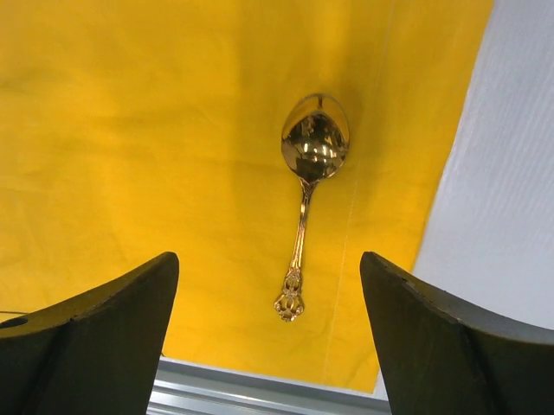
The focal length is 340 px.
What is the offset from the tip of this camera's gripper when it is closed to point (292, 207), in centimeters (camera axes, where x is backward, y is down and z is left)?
(-5.3, -2.2, -1.3)

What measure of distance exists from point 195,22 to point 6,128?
0.14m

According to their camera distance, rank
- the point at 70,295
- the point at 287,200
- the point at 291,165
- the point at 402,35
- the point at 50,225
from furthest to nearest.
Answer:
1. the point at 70,295
2. the point at 50,225
3. the point at 287,200
4. the point at 291,165
5. the point at 402,35

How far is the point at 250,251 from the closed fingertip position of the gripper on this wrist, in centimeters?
7.6

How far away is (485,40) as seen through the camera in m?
0.15

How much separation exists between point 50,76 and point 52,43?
18mm

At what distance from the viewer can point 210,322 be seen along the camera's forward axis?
0.872ft

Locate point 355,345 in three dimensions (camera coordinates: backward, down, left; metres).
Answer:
(-0.251, 0.101, -0.058)

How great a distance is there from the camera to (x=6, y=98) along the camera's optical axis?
0.20 meters

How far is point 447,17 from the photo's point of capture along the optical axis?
144 millimetres

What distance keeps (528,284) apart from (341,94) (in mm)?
163

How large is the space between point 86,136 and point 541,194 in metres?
0.26

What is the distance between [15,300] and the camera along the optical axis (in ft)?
0.96

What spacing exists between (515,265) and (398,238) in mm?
71

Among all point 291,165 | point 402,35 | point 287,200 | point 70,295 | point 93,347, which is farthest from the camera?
point 70,295

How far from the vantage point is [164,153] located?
0.651 feet

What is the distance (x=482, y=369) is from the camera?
0.208ft

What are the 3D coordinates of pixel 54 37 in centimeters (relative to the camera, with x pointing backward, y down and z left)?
(-17.5, -9.1, 11.7)

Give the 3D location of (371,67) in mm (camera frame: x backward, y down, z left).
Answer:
(-158, -67, -44)

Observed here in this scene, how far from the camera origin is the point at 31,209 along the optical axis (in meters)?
0.24

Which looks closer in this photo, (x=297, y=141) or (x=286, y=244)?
(x=297, y=141)

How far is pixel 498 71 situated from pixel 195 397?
0.35 metres

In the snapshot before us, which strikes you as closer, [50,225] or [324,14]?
[324,14]

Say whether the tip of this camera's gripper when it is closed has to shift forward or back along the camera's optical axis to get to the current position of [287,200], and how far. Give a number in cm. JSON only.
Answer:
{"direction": "forward", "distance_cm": 5.1}

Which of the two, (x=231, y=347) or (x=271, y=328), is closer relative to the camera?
(x=271, y=328)

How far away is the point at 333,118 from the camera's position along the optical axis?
0.514 feet

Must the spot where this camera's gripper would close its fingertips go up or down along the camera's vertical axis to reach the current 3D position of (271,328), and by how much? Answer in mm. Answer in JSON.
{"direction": "down", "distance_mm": 70}
